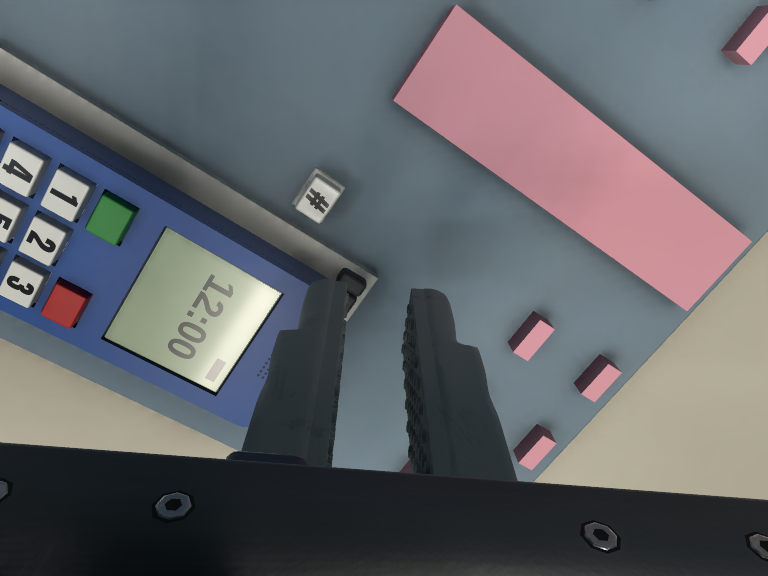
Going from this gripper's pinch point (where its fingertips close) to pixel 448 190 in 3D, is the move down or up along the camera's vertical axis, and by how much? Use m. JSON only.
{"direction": "up", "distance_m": 0.041}

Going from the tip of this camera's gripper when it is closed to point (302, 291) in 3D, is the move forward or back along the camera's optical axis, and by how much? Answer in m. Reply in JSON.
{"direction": "forward", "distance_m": 0.021}

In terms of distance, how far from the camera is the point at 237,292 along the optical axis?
184mm

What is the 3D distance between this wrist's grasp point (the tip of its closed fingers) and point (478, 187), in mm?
63

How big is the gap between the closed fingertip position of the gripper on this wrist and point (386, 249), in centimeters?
4.4

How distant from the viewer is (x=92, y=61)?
0.568 ft

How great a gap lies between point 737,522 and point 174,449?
0.696 ft

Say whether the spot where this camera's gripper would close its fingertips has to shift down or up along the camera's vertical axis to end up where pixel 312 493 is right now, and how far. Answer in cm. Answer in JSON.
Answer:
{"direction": "down", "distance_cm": 1.7}

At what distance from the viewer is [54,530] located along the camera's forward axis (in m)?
0.063

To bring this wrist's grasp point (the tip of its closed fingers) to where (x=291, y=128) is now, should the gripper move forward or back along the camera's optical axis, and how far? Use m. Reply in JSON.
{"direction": "forward", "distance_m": 0.021}

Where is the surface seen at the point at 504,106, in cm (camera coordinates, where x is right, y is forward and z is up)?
(3.7, 17.9, 5.6)

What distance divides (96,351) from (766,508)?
18.1 centimetres

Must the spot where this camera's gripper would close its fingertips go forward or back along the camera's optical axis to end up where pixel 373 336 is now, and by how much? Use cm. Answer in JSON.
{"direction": "forward", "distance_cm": 5.1}

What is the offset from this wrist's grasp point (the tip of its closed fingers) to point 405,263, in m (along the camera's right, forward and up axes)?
(0.010, 0.041, 0.016)

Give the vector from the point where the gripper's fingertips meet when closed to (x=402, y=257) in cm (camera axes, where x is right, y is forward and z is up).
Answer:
(0.9, 4.0, 1.8)

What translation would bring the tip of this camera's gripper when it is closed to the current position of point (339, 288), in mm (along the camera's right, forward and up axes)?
(-9, -10, 8)

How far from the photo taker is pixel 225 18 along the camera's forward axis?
17.1 cm

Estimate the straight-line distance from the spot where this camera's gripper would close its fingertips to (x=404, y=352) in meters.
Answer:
0.015

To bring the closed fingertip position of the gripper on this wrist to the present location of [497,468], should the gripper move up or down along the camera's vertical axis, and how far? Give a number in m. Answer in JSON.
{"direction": "down", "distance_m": 0.022}
